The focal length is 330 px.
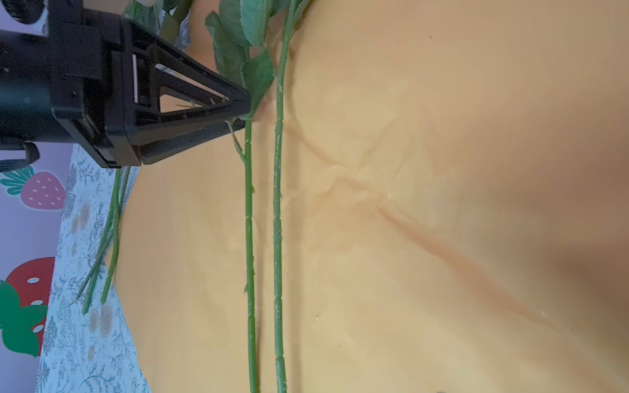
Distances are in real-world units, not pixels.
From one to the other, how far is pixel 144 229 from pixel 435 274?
349 millimetres

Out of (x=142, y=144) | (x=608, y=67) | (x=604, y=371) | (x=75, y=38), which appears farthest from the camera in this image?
(x=142, y=144)

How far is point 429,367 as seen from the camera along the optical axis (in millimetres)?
157

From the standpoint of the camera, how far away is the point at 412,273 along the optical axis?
0.17 m

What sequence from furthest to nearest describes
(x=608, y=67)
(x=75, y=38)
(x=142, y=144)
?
(x=142, y=144) → (x=75, y=38) → (x=608, y=67)

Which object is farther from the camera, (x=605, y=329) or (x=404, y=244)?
(x=404, y=244)

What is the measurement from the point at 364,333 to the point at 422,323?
1.48 inches

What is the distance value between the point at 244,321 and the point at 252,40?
0.20 meters

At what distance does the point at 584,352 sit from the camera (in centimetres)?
11.7

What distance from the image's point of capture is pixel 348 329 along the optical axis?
19.3 centimetres

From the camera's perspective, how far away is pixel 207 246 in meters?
0.31

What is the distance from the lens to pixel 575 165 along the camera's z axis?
0.435 feet

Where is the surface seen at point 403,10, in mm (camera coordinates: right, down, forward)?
(56, -106, 208)

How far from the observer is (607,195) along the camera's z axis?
123mm

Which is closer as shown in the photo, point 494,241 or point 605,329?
point 605,329

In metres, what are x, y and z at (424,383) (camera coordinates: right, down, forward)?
(0.057, 0.091, 0.158)

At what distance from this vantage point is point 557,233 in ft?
0.43

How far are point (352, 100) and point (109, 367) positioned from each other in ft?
1.35

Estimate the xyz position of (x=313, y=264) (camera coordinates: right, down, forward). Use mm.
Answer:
(0, 44, 222)

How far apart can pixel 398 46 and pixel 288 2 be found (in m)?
0.12

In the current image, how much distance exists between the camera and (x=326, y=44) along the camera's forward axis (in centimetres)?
24.9

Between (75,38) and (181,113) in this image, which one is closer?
(75,38)

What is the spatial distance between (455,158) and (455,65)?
0.162 feet
